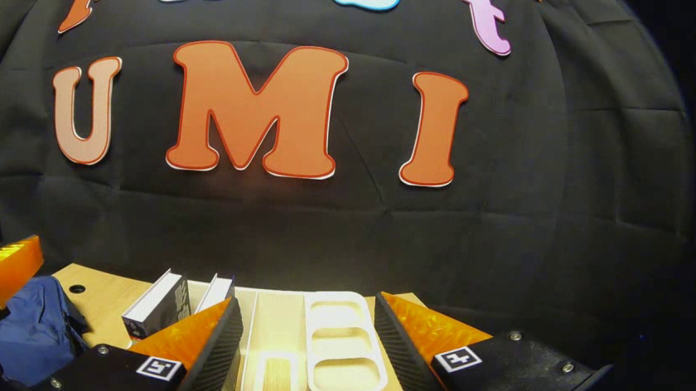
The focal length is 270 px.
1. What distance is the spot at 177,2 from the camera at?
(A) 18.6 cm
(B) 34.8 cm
(B) 34.8 cm
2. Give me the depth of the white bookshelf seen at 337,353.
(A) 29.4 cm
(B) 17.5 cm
(A) 29.4 cm
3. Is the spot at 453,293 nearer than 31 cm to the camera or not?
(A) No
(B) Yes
(A) No
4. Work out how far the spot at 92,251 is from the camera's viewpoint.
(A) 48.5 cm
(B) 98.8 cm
(A) 48.5 cm
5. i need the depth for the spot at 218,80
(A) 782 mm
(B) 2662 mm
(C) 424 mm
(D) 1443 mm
(C) 424 mm
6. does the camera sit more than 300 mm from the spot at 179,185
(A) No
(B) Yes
(B) Yes
